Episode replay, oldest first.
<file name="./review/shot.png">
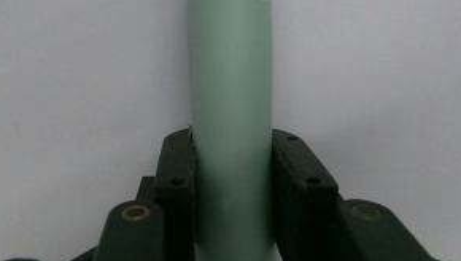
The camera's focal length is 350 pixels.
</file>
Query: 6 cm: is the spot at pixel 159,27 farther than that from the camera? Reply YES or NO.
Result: YES
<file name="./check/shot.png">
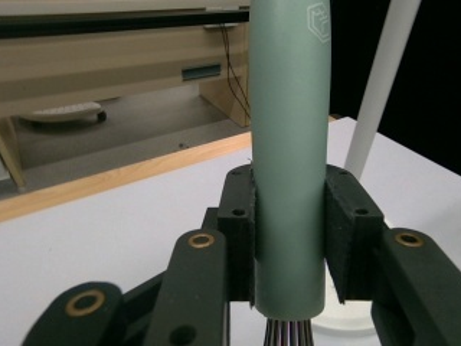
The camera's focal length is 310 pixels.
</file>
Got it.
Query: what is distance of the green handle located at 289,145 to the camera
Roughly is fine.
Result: roughly 9 cm
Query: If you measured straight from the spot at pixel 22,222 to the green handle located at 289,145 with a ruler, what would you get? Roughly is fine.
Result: roughly 44 cm
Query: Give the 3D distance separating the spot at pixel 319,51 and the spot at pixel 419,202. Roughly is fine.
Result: roughly 47 cm
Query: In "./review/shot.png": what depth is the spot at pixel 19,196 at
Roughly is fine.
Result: roughly 10 cm
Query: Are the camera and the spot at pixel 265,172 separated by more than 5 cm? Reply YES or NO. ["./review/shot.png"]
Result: YES
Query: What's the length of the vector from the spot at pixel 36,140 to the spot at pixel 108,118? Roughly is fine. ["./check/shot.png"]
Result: roughly 38 cm
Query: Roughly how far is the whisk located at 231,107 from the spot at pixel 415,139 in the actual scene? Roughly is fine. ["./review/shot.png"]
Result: roughly 7 cm
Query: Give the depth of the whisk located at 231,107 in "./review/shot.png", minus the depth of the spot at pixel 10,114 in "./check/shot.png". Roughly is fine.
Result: -119 cm
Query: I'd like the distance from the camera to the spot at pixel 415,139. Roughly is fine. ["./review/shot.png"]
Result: roughly 12 cm
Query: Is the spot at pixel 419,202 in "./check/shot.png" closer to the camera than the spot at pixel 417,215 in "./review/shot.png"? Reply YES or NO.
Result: NO
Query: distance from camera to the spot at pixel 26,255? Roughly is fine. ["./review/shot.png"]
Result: roughly 10 cm
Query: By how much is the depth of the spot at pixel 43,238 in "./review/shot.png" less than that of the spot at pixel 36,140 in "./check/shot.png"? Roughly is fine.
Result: 161 cm
